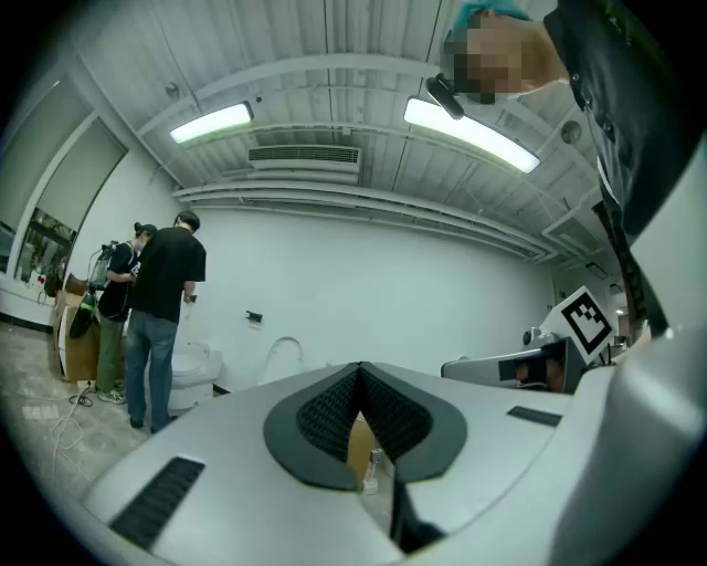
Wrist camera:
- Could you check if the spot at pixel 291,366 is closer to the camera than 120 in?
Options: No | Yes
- Yes
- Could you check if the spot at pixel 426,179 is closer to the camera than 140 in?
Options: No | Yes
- Yes
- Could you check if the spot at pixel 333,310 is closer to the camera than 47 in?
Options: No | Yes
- No
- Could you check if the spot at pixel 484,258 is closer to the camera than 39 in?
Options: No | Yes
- No
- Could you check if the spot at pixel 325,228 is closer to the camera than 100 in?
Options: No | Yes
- Yes
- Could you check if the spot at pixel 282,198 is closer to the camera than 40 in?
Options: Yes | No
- No
